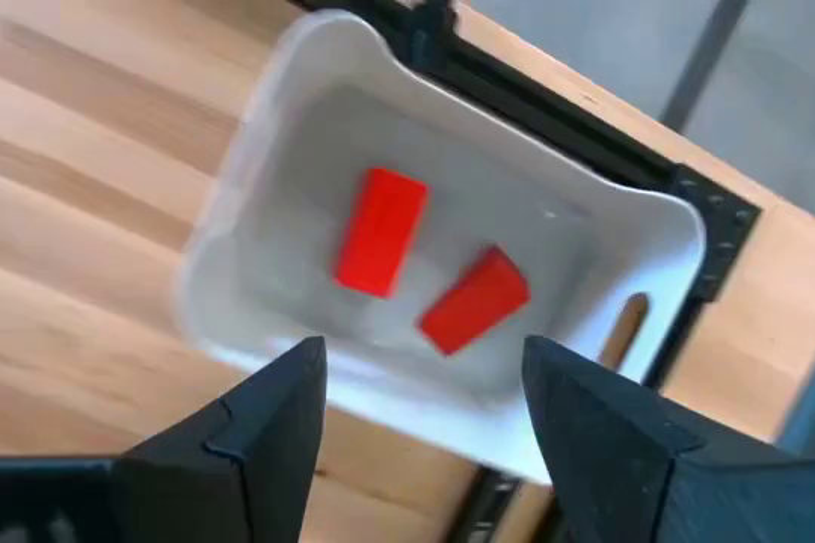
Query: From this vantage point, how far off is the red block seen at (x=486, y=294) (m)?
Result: around 0.284 m
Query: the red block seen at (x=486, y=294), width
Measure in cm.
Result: around 3.2 cm
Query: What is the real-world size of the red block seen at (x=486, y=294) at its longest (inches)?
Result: around 2.6 in
